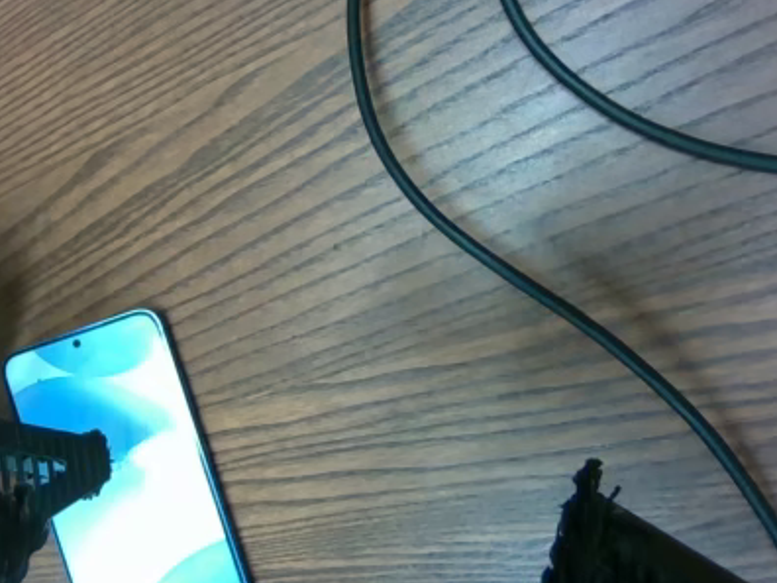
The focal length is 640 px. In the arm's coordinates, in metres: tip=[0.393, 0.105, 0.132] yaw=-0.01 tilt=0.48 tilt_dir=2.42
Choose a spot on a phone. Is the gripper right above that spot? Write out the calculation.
Phone: pixel (148, 542)
Going straight down, the gripper lands at: (445, 341)
Offset right in the image ~ -0.124 m
Offset up in the image ~ -0.098 m
Image right, in the arm's axes = (cos(yaw), sin(yaw)) = (cos(-0.01), sin(-0.01)) = (1.000, -0.010)
Image up, in the arm's axes = (-sin(yaw), cos(yaw)) = (0.010, 1.000)
Move = offset right * image right + offset up * image up = -0.124 * (1.000, -0.010) + (-0.098) * (0.010, 1.000) = (-0.125, -0.097) m
Target = tip + move = (0.393, 0.105) + (-0.125, -0.097) = (0.268, 0.008) m
Distance to move = sqrt((-0.125)**2 + (-0.097)**2) = 0.158 m
Lined up (within 0.02 m)? 0.158 >= 0.02, so no
